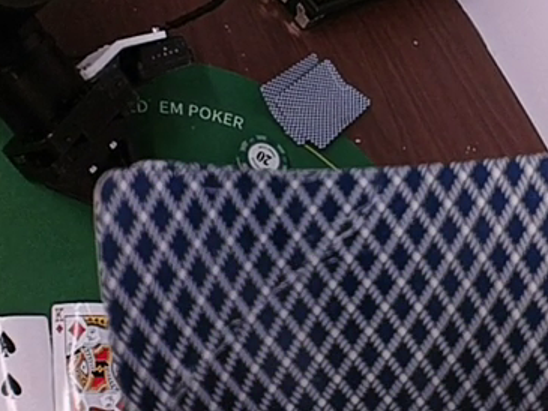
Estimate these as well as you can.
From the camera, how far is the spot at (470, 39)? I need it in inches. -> 23.9 in
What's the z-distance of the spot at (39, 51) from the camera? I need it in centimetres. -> 26.4 cm
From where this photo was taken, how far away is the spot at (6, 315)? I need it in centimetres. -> 29.5 cm
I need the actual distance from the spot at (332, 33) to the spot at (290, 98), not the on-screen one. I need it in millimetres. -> 114 mm
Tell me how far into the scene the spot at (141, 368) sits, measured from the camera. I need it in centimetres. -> 5.1 cm
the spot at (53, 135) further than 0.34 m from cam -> No
